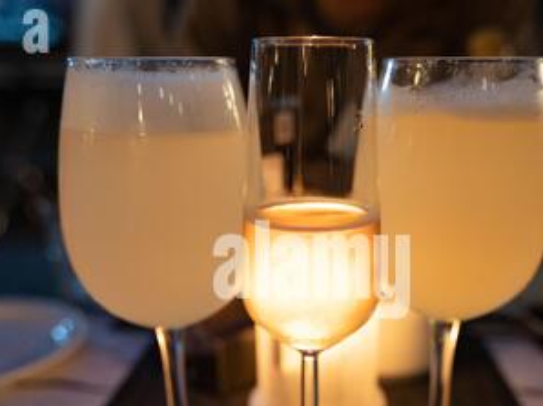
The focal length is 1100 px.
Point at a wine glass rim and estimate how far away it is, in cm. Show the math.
Position in the image: (146, 59)
Edge pixels: (68, 60), (234, 60)
Span in the image = 234 - 68 = 166 px
Real span ≈ 6.9 cm
Distance = focal length · real span / span in the image = 1100 · 6.9 / 166 = 45.7 cm
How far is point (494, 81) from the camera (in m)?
0.460
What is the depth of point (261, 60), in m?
0.444
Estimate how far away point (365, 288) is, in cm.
44.9
